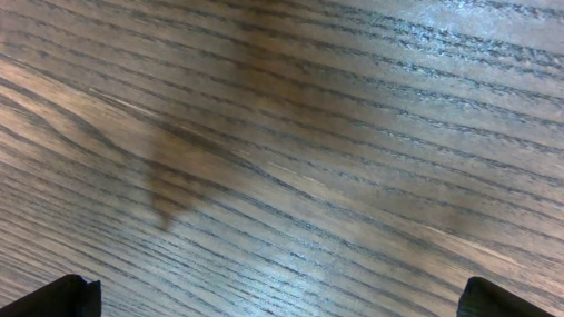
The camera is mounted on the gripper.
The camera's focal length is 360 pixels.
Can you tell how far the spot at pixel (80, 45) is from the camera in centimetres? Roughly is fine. Around 10 cm.
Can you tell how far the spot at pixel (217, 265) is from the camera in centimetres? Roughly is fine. Around 12 cm.
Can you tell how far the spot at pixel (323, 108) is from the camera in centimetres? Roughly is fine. Around 11 cm.
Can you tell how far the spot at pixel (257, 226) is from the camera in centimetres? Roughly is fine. Around 12 cm.
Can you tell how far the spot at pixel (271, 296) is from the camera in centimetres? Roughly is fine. Around 12 cm.
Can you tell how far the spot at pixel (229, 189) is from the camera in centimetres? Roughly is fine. Around 11 cm.
